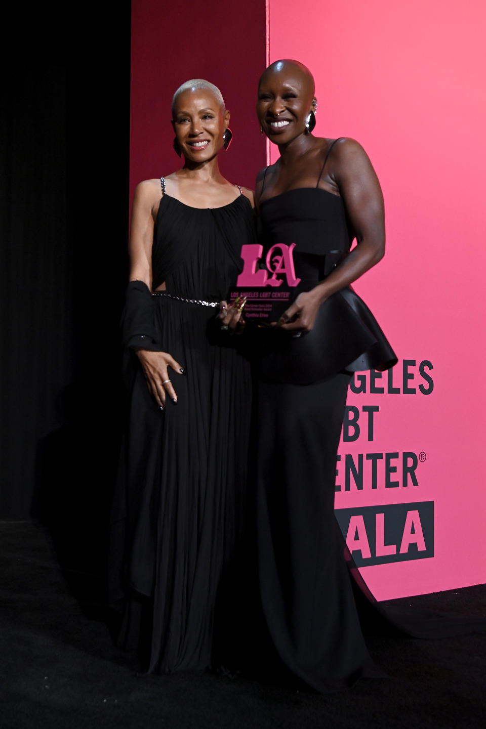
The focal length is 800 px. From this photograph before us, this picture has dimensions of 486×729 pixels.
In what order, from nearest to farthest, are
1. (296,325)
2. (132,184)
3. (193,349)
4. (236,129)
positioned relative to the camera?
(296,325), (193,349), (236,129), (132,184)

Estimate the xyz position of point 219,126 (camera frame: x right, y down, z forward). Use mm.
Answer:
(-71, -719, 2414)

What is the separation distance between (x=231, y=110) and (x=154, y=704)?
214 centimetres

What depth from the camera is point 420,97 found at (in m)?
3.42

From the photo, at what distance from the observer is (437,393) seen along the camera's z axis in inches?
135

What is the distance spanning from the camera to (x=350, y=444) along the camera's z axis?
3139 millimetres

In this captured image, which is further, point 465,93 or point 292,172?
point 465,93

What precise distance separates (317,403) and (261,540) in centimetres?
41

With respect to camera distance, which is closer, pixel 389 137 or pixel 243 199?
pixel 243 199

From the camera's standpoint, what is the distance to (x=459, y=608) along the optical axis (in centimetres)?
310

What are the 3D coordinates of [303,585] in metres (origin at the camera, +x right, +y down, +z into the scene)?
(0.16, 0.59, 2.13)

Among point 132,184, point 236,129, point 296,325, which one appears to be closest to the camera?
point 296,325

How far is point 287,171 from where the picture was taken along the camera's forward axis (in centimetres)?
230

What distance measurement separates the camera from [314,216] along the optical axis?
218 centimetres

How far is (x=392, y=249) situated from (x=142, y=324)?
141 centimetres

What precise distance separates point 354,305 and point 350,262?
0.13 m

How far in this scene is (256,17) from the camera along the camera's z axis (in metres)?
3.01

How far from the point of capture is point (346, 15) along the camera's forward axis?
320 centimetres

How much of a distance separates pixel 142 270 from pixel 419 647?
1.46 meters

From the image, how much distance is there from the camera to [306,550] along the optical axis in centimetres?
215

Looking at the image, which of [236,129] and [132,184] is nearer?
[236,129]

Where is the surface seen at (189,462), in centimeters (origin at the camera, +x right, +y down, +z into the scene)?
(-16, 29, 235)

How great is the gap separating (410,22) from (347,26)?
0.36 meters
